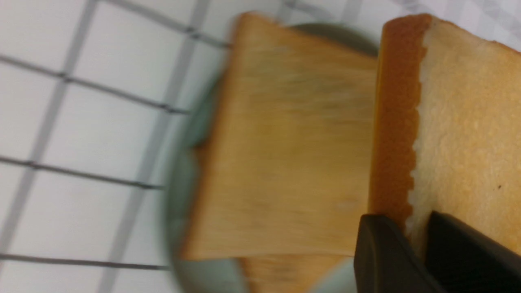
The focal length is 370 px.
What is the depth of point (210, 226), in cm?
15.6
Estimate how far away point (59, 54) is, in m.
0.15
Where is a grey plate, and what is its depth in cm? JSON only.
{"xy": [209, 276], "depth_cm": 19.1}
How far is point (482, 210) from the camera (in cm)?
13.4
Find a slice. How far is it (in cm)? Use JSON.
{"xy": [281, 204], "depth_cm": 17.3}
